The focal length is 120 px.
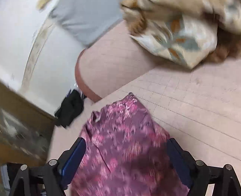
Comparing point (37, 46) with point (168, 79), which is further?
point (37, 46)

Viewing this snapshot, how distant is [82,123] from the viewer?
2.085 feet

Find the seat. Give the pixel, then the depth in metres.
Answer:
(212, 116), 0.213 metres

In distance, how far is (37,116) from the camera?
1125mm

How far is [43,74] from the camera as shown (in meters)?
1.004

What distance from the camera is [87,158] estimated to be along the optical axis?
425mm

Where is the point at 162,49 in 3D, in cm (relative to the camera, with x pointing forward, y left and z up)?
(38.5, -15.3, 18.1)

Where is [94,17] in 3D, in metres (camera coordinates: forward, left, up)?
(0.559, 0.153, 0.474)

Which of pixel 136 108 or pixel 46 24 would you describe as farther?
pixel 46 24

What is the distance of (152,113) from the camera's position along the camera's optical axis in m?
0.352

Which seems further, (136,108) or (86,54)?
(86,54)

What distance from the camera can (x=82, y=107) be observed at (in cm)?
73.4

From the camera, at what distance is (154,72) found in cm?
47.3

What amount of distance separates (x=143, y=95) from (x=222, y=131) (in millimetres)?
301

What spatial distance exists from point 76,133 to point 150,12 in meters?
0.687

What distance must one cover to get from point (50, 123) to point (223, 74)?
1.568 m

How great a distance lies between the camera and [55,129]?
3.288 ft

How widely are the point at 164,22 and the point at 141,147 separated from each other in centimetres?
41.2
